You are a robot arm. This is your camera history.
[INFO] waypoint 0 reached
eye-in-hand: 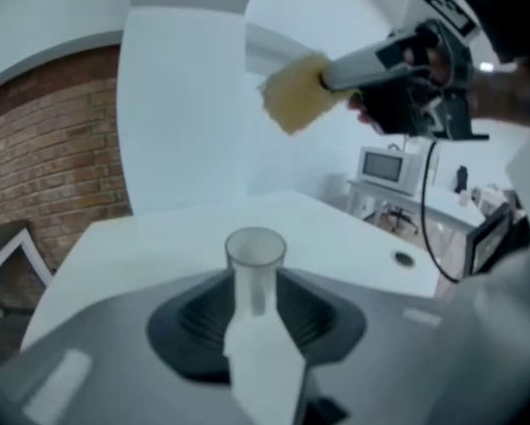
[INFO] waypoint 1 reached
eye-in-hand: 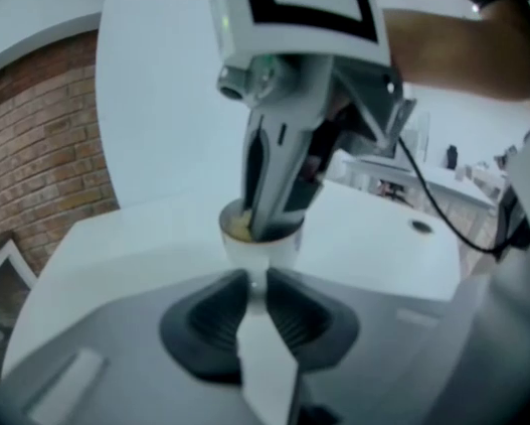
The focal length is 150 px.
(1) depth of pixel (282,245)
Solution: Estimated at 0.109 meters.
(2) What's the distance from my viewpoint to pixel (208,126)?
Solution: About 0.387 meters.
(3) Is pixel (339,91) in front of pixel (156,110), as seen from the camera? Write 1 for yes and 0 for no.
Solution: 1
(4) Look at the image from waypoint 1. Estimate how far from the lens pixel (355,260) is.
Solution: Roughly 0.202 meters from the viewpoint.
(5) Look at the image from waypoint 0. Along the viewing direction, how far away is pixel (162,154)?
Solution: Around 0.377 meters.
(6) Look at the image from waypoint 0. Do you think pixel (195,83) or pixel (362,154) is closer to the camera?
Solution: Pixel (195,83) is nearer the lens.
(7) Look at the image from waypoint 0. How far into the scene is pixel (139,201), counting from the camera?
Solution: About 0.393 meters from the camera.
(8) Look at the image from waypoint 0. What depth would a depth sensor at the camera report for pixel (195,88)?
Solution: Somewhere near 0.340 meters.
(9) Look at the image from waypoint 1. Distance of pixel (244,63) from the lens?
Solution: Estimated at 0.085 meters.
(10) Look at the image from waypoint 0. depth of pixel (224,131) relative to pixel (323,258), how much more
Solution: Close to 0.150 meters.
